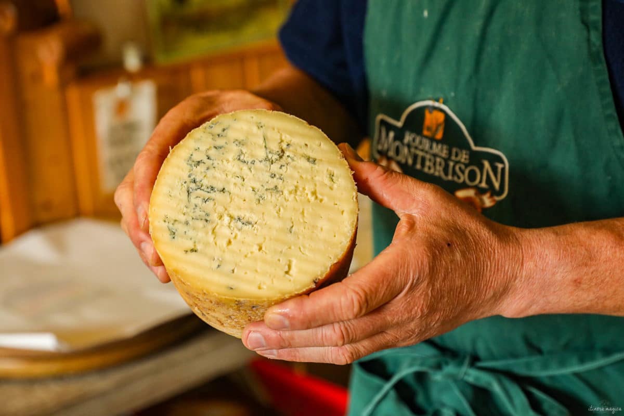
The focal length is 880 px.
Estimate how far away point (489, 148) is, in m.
0.642
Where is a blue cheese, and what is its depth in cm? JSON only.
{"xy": [252, 215], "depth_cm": 55.5}
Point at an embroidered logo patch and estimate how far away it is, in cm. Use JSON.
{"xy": [441, 153], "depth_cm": 66.0}
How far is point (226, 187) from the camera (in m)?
0.565
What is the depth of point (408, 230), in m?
0.525
